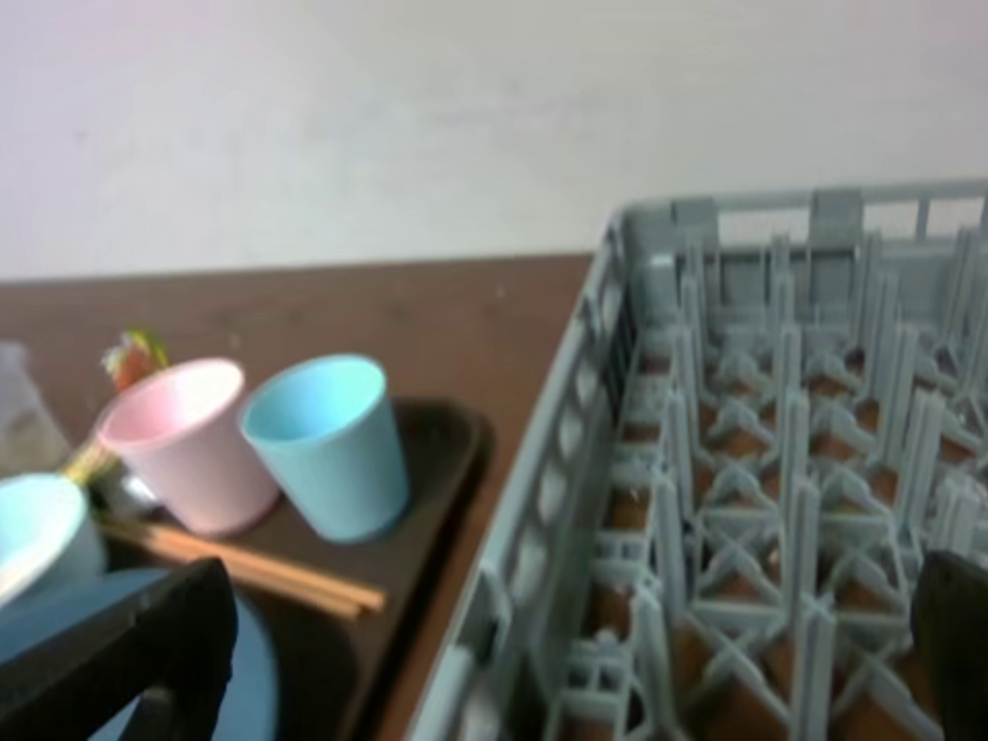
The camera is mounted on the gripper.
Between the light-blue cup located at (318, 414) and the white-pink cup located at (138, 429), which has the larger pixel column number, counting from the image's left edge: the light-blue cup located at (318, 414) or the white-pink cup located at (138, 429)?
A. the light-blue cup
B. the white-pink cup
A.

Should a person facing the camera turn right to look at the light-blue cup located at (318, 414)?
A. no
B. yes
B.

